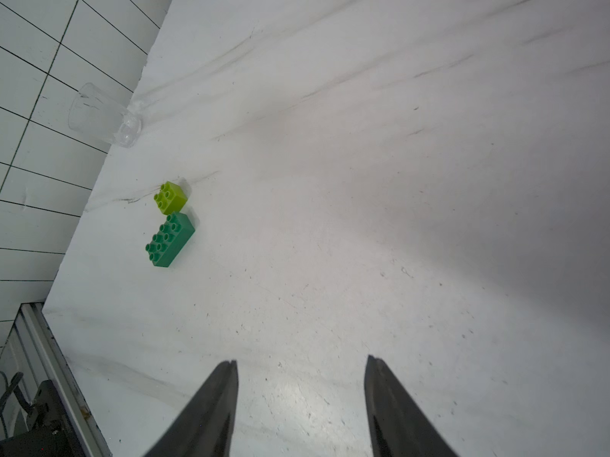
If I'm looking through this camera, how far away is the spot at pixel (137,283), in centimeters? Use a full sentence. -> The spot at pixel (137,283) has a depth from the camera of 36.0 cm.
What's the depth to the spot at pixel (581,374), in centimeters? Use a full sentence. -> Relative to the camera, the spot at pixel (581,374) sits at a depth of 15.5 cm.
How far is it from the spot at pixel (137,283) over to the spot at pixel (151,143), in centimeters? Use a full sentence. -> The estimated distance from the spot at pixel (151,143) to the spot at pixel (137,283) is 21.3 cm.
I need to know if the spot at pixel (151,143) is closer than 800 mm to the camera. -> Yes
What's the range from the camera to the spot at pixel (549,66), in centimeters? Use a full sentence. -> The estimated depth of the spot at pixel (549,66) from the camera is 19.4 cm.
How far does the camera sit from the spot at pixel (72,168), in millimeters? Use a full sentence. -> The camera sees the spot at pixel (72,168) at a depth of 499 mm.
